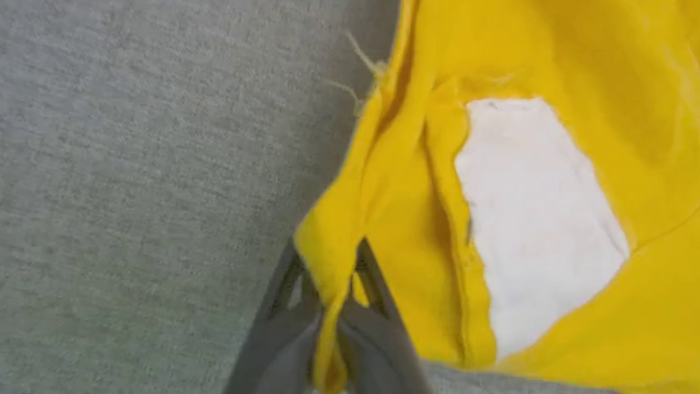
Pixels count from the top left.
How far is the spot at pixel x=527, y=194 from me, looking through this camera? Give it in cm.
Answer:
Looking through the camera, the spot at pixel x=527, y=194 is about 14.8 centimetres away.
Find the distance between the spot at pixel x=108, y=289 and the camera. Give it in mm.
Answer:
From the lens, the spot at pixel x=108, y=289 is about 115 millimetres away.
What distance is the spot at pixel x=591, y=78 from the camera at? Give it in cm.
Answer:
The spot at pixel x=591, y=78 is at a depth of 17.3 centimetres.
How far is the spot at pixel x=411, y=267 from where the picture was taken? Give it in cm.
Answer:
From the viewpoint of this photo, the spot at pixel x=411, y=267 is 13.6 centimetres away.
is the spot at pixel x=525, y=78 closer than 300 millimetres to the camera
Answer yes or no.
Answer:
yes
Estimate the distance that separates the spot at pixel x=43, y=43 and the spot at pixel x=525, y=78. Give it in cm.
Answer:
A straight line from the spot at pixel x=43, y=43 to the spot at pixel x=525, y=78 would be 13.9 centimetres long.
